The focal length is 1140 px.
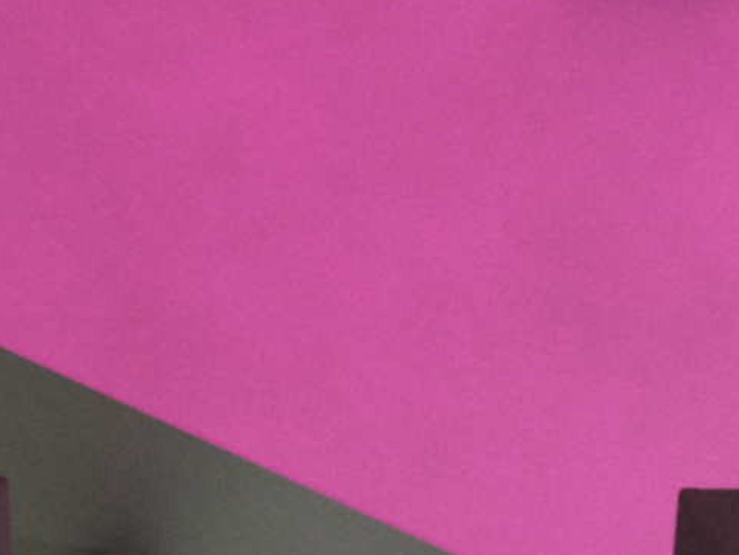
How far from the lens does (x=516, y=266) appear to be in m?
0.27

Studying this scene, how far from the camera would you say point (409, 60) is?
0.25 m

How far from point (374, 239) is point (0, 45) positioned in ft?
0.30

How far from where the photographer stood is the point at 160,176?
0.25m

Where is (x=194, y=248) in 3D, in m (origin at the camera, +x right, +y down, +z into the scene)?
(-0.040, -0.007, 0.259)

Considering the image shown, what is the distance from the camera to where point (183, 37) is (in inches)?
9.76

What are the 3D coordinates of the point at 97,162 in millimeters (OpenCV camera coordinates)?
(-60, -26, 253)

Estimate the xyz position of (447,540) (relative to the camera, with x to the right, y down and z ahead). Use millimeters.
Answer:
(19, 64, 279)

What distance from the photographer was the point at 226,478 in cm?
103.6

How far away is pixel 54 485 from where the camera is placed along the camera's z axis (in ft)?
3.37

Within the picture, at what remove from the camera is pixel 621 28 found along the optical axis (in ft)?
0.83

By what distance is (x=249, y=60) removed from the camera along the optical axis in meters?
0.25

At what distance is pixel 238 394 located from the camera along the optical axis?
0.27 meters
